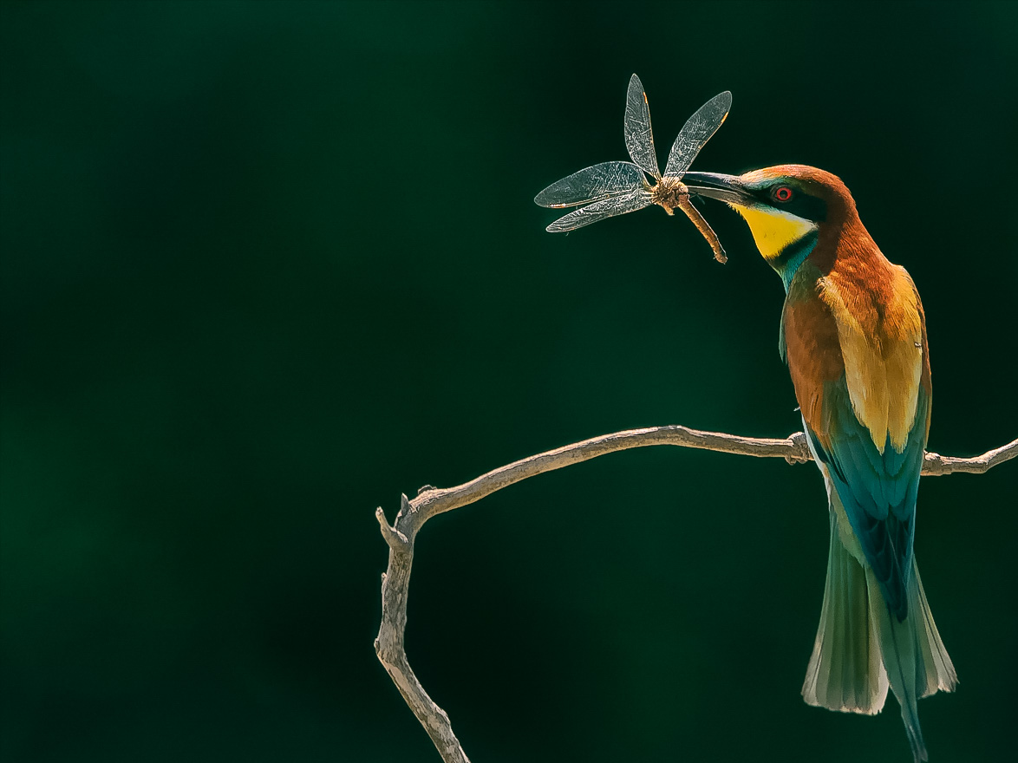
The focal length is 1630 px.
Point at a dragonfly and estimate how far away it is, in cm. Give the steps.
Pixel: (635, 175)
Edge pixels: (545, 229), (732, 102)
Apparent size = √((732 - 545)² + (229 - 102)²) = 226 px
Physical size ≈ 8.7 cm
Distance from the camera = focal length · physical size / apparent size = 1630 · 8.7 / 226 = 62.7 cm
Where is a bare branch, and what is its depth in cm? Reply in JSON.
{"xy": [588, 452], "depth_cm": 58.2}
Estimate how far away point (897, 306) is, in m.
0.623
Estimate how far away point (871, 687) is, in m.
0.620
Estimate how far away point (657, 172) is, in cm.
63.5
